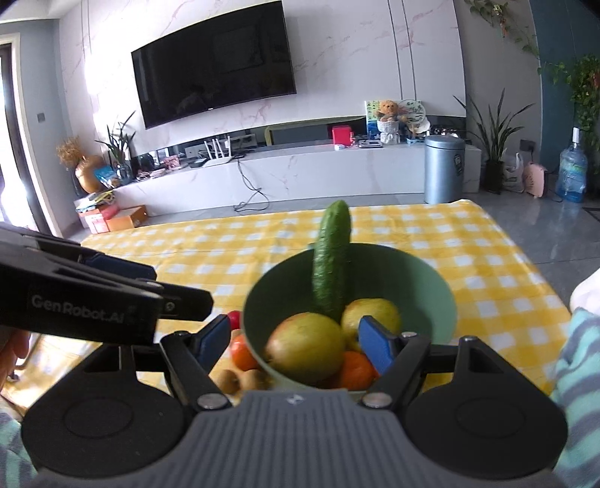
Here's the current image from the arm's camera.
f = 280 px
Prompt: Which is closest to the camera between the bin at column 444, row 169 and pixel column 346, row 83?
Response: bin at column 444, row 169

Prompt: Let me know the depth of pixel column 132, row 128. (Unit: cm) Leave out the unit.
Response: 193.2

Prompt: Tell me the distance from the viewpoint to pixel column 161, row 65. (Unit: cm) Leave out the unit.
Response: 155.2

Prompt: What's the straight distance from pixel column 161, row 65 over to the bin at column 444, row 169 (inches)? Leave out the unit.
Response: 80.4

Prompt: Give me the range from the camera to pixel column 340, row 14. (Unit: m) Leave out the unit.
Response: 1.342

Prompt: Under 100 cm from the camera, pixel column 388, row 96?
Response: No

